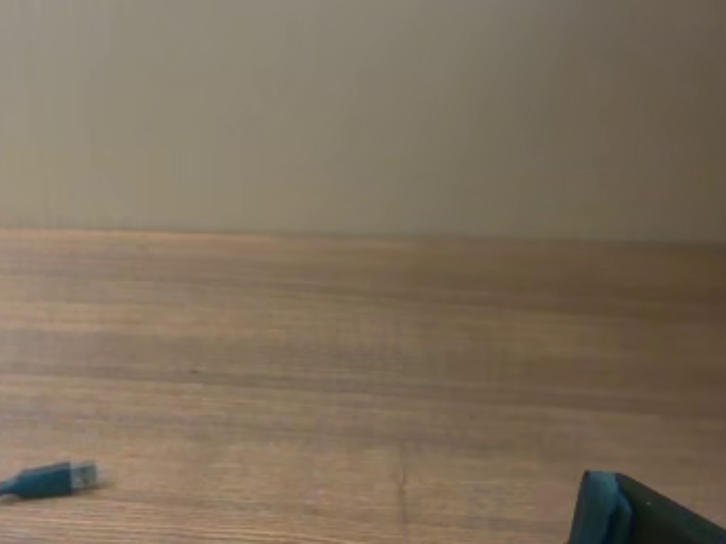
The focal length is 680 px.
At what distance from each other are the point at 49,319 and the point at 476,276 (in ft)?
1.120

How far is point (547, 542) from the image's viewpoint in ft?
1.103

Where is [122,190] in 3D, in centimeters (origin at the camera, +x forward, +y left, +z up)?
(60.0, 22.3, 7.5)

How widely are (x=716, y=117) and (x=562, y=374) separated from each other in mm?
307

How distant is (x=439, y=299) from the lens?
539mm

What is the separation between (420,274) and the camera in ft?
1.894

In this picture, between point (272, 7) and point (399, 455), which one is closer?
point (399, 455)

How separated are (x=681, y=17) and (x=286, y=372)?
1.411 feet

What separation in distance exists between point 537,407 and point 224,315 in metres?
0.220

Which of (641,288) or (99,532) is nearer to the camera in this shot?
(99,532)

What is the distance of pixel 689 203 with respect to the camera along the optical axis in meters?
0.658

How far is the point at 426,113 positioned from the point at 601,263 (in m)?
0.199

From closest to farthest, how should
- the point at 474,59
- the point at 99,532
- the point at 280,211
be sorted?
the point at 99,532, the point at 474,59, the point at 280,211

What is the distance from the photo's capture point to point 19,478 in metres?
0.325

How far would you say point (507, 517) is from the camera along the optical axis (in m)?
0.347

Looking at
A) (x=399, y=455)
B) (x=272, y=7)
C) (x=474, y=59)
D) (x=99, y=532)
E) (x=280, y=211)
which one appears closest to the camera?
(x=99, y=532)

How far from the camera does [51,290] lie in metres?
0.503

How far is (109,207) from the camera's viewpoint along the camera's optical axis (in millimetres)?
606

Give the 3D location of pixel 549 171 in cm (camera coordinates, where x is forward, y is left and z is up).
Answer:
(63.2, -16.3, 9.0)

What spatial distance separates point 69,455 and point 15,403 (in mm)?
63

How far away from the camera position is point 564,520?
1.147 feet

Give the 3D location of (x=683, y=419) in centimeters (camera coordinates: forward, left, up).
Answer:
(43.2, -18.6, -8.7)

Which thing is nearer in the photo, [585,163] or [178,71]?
[178,71]
